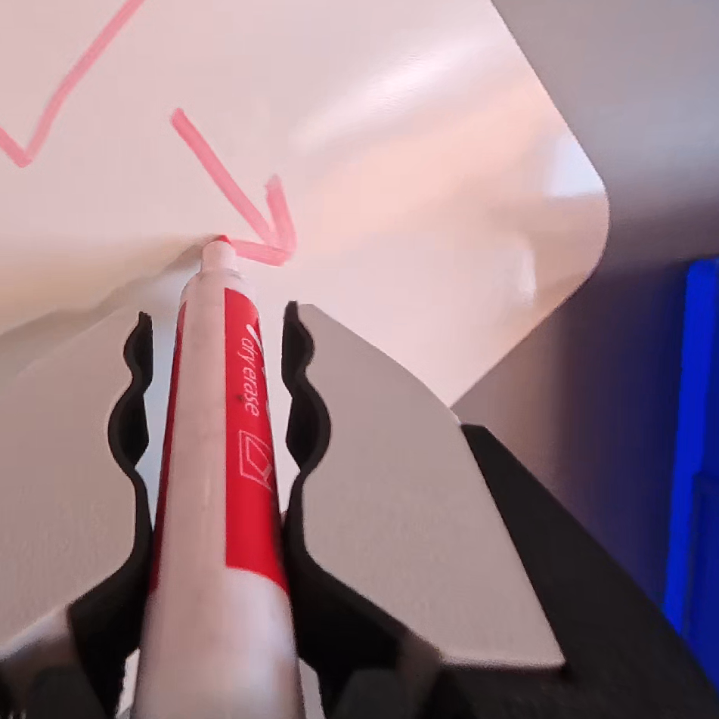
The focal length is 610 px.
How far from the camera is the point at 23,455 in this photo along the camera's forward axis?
7.9 cm

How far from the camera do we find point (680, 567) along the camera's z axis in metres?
0.237

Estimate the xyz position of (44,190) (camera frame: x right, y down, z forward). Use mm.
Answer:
(-76, -41, 132)

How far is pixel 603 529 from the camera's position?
23.5 cm

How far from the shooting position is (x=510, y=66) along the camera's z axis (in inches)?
6.82

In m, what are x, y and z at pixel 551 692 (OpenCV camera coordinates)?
(0.017, 0.032, 0.066)

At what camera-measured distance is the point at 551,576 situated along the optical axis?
0.078 m

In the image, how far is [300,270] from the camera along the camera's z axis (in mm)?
164

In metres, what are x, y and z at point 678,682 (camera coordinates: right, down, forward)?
(0.030, 0.032, 0.070)

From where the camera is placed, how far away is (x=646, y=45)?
189 millimetres

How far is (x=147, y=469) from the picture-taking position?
161 mm

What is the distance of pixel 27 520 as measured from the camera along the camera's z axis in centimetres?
7.0
